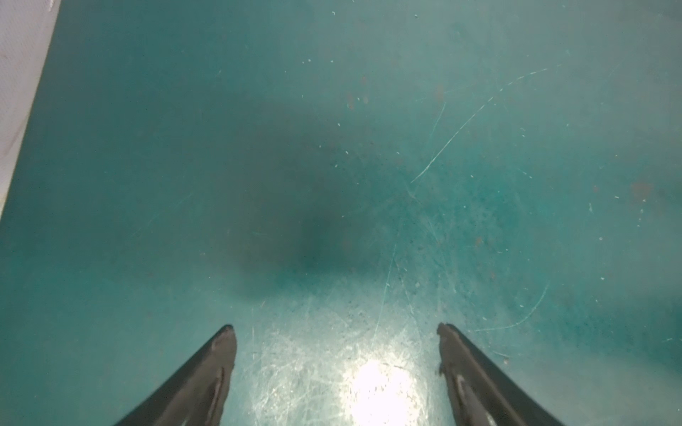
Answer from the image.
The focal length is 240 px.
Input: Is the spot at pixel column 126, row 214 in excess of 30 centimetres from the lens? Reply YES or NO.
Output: NO
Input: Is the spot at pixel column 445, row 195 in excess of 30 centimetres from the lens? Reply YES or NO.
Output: NO
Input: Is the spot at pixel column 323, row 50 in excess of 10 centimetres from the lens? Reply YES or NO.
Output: YES
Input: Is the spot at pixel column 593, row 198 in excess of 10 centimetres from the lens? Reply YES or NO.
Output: YES
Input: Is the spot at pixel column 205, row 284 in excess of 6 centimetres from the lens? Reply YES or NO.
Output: YES
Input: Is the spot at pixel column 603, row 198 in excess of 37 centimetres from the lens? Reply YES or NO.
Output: NO
